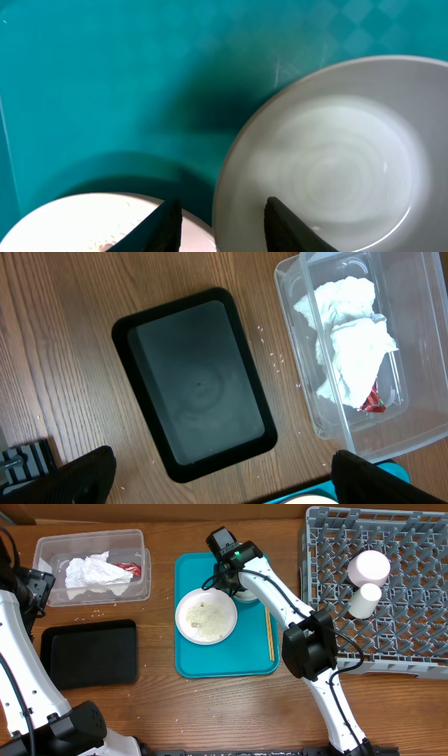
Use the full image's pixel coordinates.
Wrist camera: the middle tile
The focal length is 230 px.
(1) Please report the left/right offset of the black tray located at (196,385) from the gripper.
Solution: 4.8 cm to the left.
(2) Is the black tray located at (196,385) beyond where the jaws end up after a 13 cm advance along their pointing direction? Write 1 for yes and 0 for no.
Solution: 1
